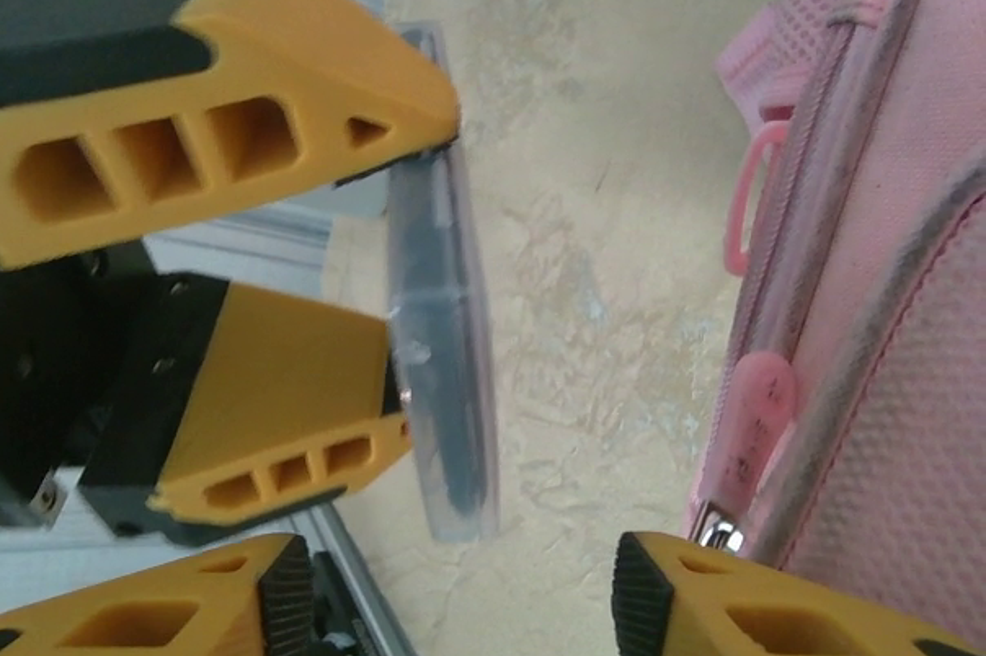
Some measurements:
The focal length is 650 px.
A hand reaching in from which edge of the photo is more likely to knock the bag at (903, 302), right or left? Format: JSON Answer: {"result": "right"}
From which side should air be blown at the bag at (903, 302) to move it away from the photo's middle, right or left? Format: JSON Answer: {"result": "left"}
